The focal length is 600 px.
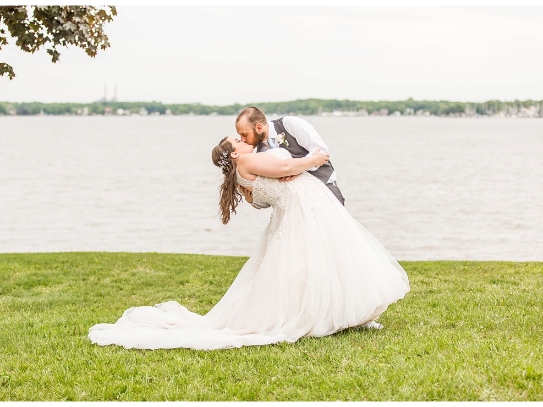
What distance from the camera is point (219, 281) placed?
30.5ft

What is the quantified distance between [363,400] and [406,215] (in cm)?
1990

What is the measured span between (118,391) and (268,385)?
1.17 meters

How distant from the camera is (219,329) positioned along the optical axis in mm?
6127

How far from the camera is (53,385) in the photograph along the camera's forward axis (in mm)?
4786

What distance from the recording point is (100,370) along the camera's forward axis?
16.6 ft

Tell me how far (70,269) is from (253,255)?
4968mm

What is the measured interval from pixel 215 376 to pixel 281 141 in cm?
245

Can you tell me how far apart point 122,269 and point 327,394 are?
6.52m

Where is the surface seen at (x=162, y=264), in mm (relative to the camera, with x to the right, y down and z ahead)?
(-1939, 1092, 10612)

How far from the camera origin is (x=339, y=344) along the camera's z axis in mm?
5510

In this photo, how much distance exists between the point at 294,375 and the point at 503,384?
1.57 meters

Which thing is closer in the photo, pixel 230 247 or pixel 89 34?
pixel 89 34

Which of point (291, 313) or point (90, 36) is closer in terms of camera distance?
point (291, 313)

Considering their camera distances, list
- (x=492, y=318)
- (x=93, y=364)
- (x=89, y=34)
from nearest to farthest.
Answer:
(x=93, y=364) < (x=492, y=318) < (x=89, y=34)

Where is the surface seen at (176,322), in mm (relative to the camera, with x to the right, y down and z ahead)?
(-1015, 1270, 6360)

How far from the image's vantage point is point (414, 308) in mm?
7148

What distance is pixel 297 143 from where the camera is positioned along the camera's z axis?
20.2 feet

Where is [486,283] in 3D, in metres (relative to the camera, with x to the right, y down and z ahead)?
(3.08, 1.15, 8.64)

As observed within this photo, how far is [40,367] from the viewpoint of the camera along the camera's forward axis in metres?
5.20

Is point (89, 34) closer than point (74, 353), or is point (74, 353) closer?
point (74, 353)

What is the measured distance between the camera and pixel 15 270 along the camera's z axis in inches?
393

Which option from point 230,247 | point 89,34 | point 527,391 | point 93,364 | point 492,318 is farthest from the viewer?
point 230,247
